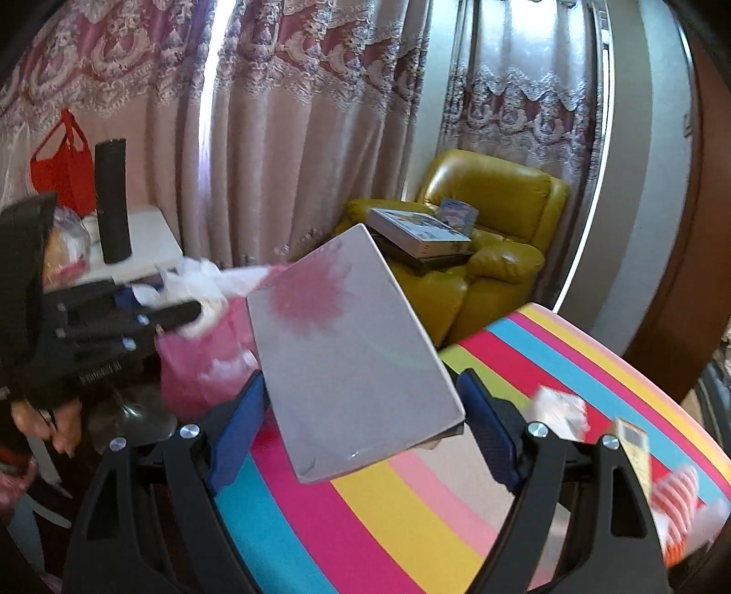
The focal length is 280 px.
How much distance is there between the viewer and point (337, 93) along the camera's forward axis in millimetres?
1018

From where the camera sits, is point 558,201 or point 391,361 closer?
point 391,361

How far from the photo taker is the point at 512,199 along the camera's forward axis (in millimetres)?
1240

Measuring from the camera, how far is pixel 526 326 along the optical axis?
1.286 feet

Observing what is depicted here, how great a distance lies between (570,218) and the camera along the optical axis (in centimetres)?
124.7

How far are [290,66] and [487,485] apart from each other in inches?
51.16

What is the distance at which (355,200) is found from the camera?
1.326 meters

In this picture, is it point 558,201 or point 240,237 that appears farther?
point 558,201

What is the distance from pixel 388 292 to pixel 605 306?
5.209ft

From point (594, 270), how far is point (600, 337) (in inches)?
14.27

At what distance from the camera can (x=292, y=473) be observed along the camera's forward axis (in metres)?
0.176

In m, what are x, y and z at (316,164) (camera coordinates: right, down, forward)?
(-0.222, -0.623, 1.175)

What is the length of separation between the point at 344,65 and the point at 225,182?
769 mm

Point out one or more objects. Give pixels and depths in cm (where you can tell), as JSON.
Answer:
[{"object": "black cylinder", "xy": [112, 201]}, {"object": "striped table", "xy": [411, 526], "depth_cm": 14.7}, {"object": "tissue", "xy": [201, 283], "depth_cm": 18.9}, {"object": "small yellow box", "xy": [633, 453]}, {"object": "pink blot", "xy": [308, 293], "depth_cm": 11.3}, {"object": "pink bag", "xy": [201, 366], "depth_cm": 18.8}]

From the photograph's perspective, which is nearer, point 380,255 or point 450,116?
point 380,255

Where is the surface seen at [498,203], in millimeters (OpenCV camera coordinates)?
(695, -503, 1291)

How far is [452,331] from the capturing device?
96.8cm

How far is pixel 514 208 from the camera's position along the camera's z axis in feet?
4.084
